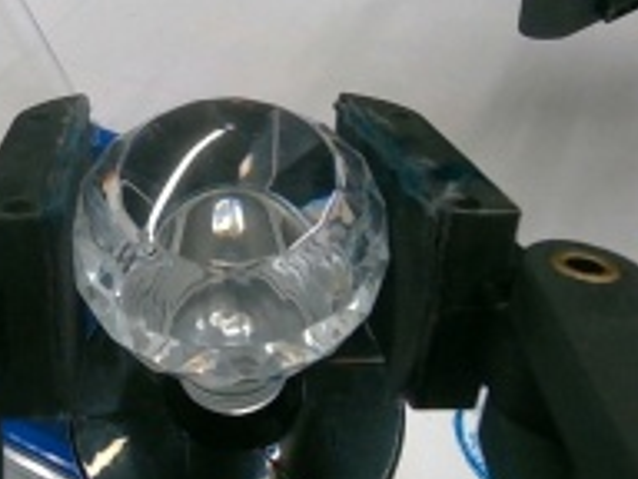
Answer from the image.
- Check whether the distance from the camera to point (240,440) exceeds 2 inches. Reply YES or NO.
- YES
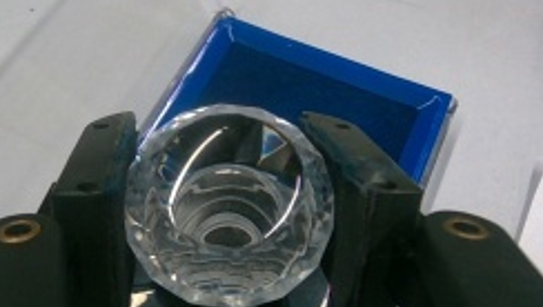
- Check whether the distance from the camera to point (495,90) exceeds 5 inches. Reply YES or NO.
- YES
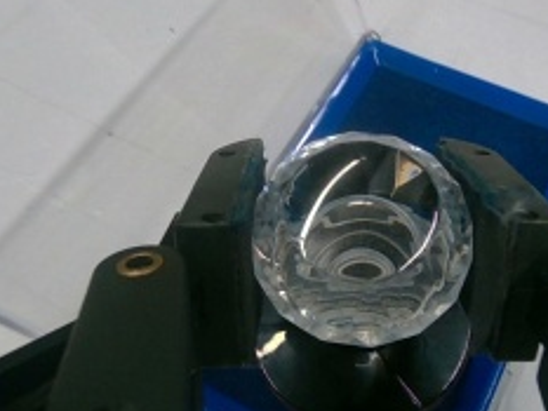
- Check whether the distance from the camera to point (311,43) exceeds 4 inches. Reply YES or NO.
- YES
